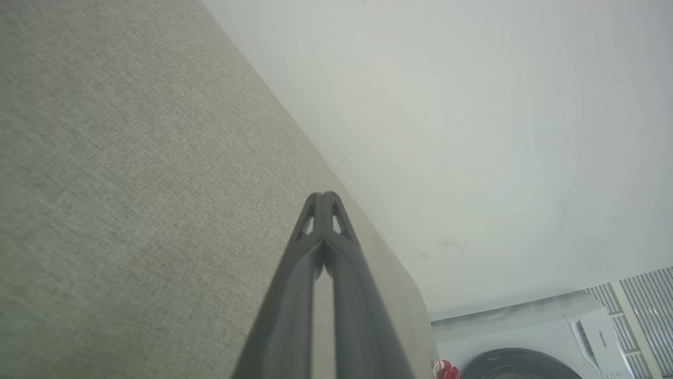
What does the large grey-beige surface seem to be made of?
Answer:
It seems to be covered in woven fabric.
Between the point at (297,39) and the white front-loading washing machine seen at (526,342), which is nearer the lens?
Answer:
the point at (297,39)
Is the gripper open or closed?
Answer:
The gripper looks closed, with its fingertips together.
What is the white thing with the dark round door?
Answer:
It looks like a front-loading washing machine.
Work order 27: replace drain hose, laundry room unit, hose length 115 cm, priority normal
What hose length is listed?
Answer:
115 cm
